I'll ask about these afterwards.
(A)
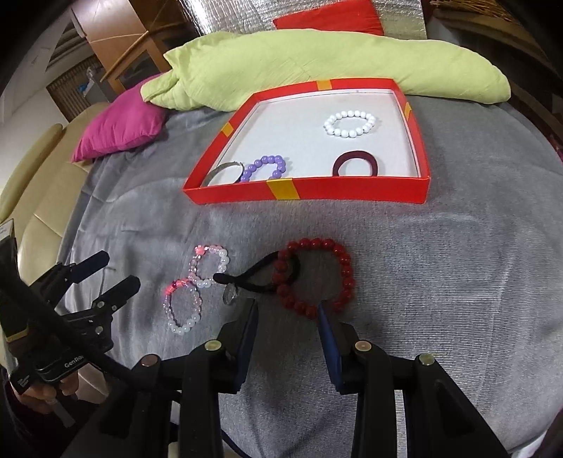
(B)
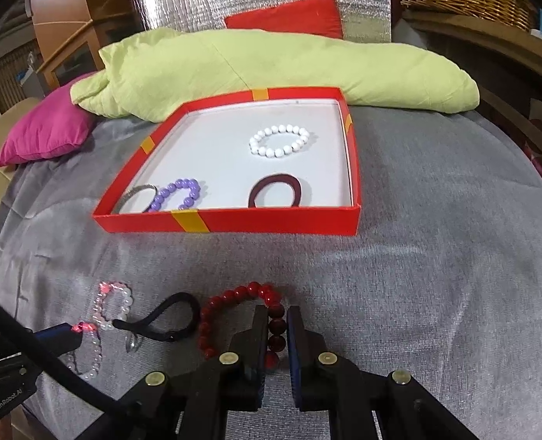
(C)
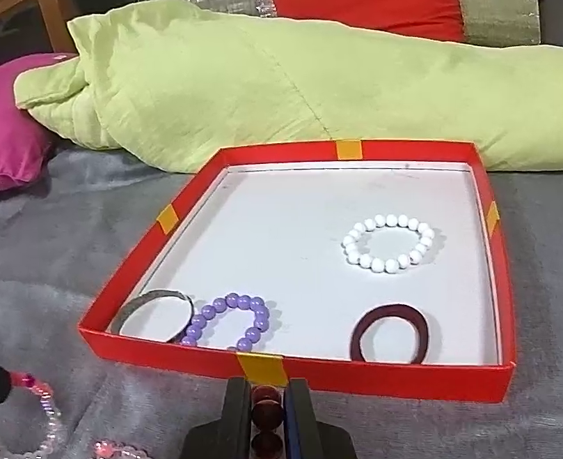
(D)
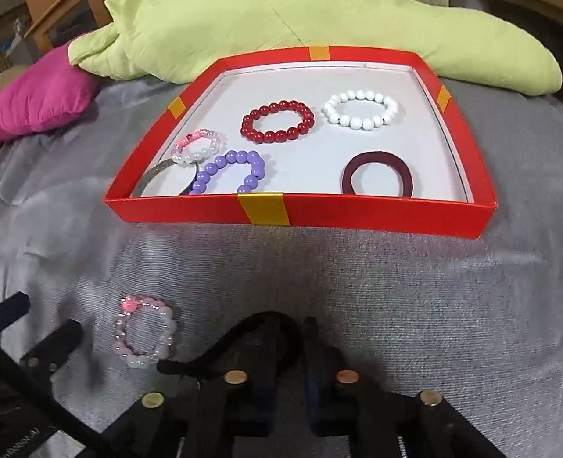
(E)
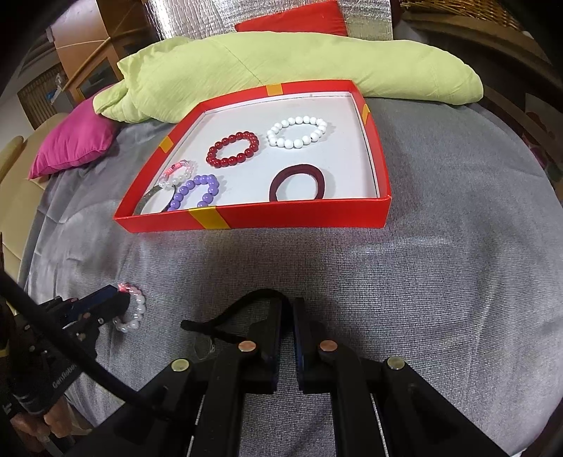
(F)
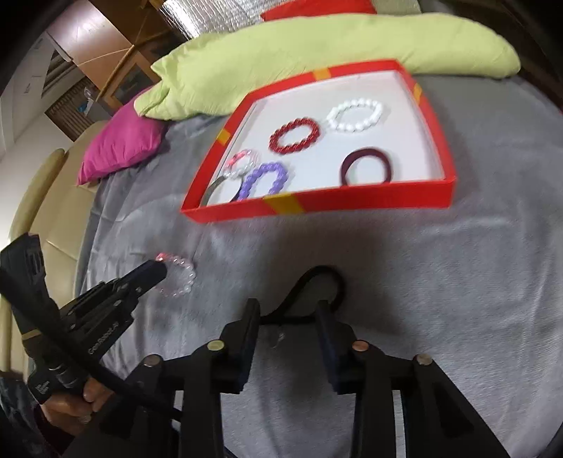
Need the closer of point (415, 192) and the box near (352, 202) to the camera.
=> point (415, 192)
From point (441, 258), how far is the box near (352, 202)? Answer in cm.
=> 7.4 cm
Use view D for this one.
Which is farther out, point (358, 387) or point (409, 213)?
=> point (409, 213)
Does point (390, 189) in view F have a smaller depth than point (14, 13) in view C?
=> yep
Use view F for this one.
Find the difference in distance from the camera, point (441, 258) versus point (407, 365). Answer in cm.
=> 4.4 cm
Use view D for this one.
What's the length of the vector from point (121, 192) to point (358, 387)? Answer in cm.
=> 21.7 cm
